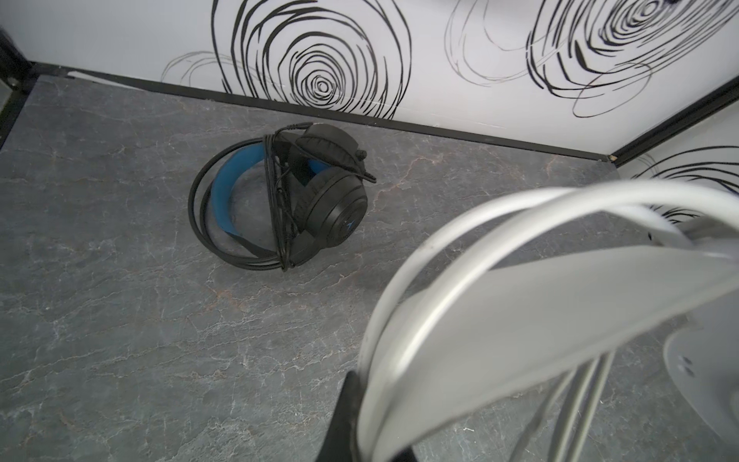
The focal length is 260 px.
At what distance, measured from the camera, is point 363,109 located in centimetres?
50.1

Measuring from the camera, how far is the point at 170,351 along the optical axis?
0.283m

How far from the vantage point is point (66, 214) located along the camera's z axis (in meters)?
0.304

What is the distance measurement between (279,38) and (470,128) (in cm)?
40.1

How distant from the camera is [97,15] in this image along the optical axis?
0.345m

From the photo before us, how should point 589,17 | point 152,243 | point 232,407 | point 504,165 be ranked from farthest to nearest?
point 504,165 > point 589,17 > point 152,243 > point 232,407

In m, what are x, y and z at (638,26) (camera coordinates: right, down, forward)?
(0.422, -0.303, 0.400)

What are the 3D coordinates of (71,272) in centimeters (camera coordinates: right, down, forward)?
(-32.8, 3.8, 28.5)

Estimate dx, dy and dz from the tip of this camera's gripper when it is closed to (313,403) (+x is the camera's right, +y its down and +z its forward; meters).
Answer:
(-0.062, 0.133, 0.206)

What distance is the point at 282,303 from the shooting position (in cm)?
33.0

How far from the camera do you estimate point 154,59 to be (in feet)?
1.293

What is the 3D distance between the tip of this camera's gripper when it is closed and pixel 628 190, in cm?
9.6

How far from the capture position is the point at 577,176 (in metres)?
0.581

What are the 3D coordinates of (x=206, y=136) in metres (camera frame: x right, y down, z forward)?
(-0.240, -0.138, 0.385)

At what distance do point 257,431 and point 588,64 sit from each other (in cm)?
71.9

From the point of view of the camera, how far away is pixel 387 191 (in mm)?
433

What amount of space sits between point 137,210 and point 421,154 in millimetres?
436

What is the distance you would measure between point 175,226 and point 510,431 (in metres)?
0.510

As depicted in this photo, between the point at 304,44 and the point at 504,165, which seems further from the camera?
the point at 504,165

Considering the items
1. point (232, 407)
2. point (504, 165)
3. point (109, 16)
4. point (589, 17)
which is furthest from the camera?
point (504, 165)

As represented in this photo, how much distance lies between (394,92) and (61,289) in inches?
20.72

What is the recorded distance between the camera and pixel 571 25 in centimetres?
39.4

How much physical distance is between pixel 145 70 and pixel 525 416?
74.6 centimetres

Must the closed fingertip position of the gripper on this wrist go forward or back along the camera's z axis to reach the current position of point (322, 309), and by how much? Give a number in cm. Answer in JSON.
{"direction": "forward", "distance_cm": 24.6}

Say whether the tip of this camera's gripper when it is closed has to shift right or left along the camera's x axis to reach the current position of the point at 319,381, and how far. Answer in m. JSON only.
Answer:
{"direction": "left", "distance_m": 0.056}

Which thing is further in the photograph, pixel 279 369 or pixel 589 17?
pixel 589 17
